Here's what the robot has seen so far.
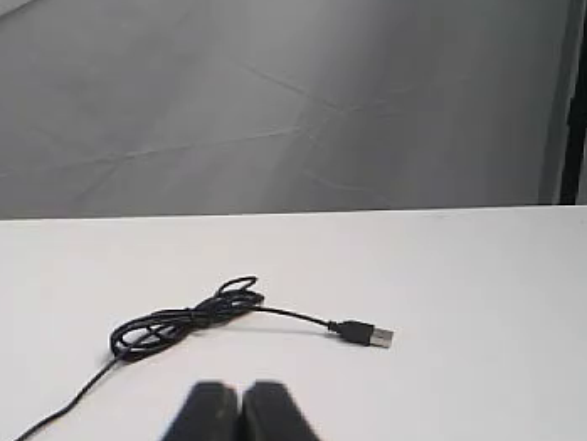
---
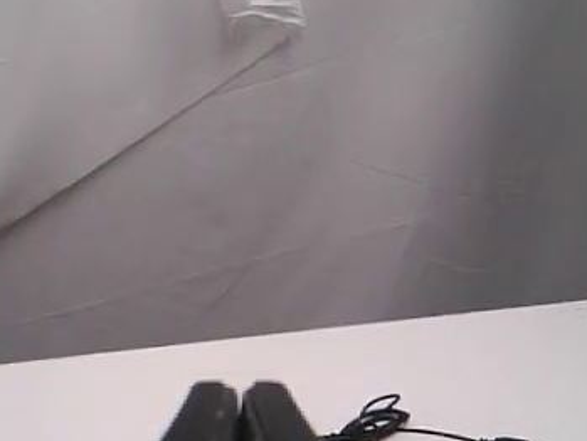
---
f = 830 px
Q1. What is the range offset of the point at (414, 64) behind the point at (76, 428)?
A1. 447 millimetres

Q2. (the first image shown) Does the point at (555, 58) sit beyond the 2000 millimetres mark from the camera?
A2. no

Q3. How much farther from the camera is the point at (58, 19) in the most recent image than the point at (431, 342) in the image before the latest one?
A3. 551 millimetres

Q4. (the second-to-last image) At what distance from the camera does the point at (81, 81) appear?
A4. 1083 millimetres

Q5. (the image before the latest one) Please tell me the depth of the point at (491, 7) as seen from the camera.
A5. 1079 millimetres

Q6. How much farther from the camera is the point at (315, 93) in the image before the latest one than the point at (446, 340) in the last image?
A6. 442 millimetres

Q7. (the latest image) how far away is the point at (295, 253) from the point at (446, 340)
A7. 512 millimetres

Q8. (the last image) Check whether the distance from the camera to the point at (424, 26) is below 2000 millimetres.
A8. yes

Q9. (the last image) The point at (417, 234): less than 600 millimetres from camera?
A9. no

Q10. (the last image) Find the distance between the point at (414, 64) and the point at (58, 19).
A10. 461 millimetres

